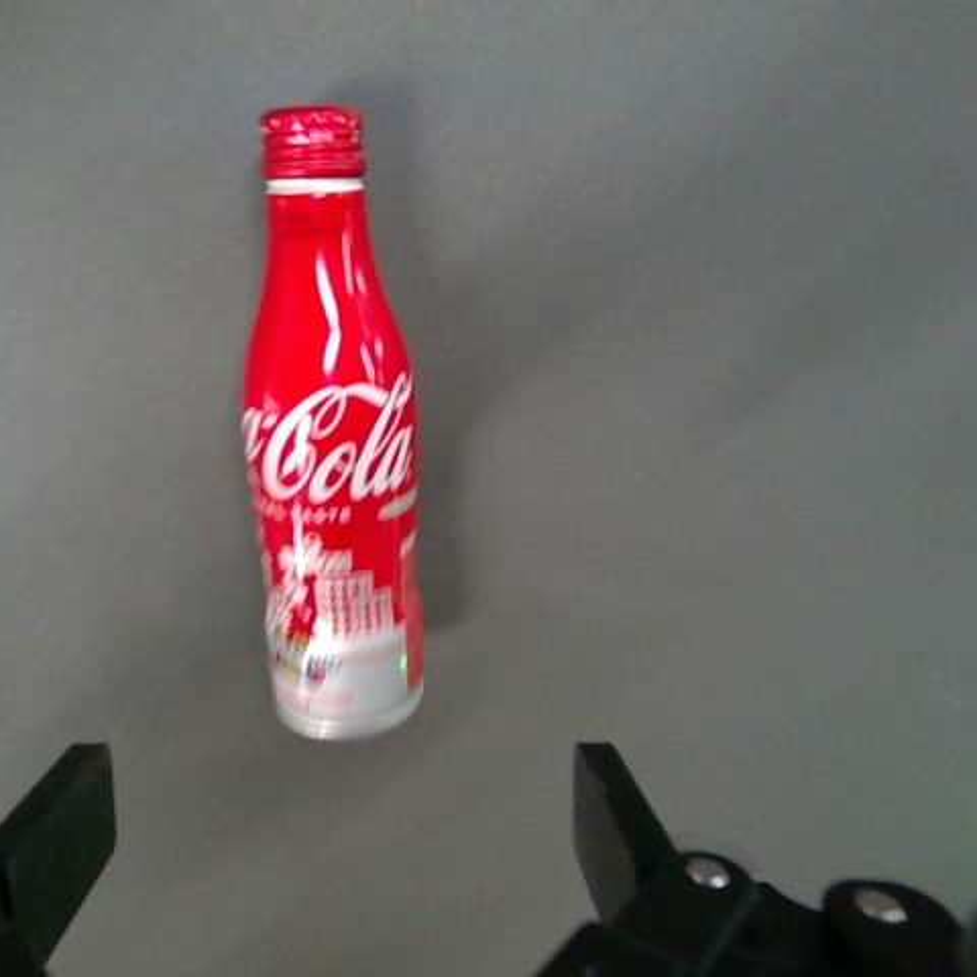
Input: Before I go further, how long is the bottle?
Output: 17.0 centimetres
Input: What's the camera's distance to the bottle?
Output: 19.0 centimetres
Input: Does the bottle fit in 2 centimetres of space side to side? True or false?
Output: false
